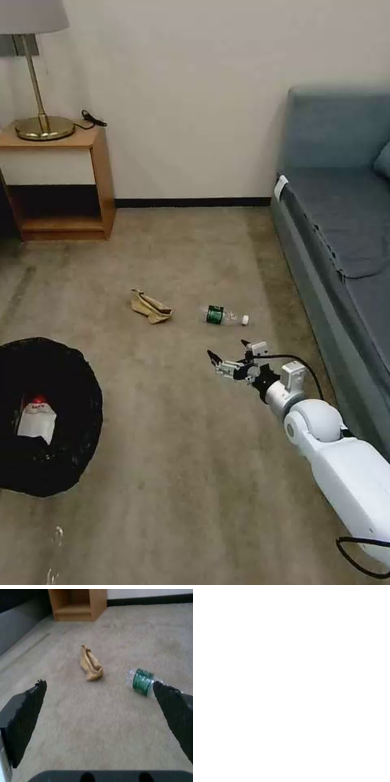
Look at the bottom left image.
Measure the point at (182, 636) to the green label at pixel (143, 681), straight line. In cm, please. 43.6
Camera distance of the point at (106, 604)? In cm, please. 123.5
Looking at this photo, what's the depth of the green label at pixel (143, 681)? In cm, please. 43.5
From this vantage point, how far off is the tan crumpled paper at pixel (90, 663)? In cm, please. 56.6
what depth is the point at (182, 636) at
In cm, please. 70.1
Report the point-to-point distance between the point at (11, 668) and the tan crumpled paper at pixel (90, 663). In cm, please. 48.7
